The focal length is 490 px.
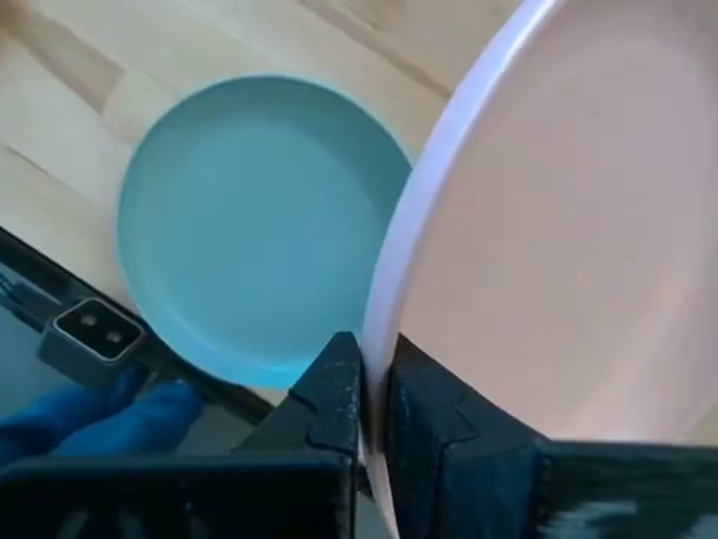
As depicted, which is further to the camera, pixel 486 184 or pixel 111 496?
pixel 486 184

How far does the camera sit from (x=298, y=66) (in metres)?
0.276

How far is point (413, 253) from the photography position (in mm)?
82

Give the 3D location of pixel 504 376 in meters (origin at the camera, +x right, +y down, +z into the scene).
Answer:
(0.043, 0.032, 0.149)

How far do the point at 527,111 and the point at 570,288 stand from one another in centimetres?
6.3

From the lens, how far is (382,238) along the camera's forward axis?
297 mm

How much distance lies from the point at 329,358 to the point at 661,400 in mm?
156

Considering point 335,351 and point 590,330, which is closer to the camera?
point 335,351

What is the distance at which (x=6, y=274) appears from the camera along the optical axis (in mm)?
311

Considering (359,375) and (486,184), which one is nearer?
(359,375)

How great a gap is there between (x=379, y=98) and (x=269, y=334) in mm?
161

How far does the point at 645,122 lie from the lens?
0.143m

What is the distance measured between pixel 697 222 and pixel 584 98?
8.6cm

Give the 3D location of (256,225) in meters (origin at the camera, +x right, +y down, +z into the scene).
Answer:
(-0.064, -0.027, 0.297)

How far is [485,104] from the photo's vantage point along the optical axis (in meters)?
0.082

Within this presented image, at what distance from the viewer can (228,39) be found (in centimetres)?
27.3

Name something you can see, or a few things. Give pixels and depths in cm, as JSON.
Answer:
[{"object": "peach-pink plate", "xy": [584, 225], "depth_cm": 14.8}]

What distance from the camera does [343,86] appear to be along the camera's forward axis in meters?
0.278
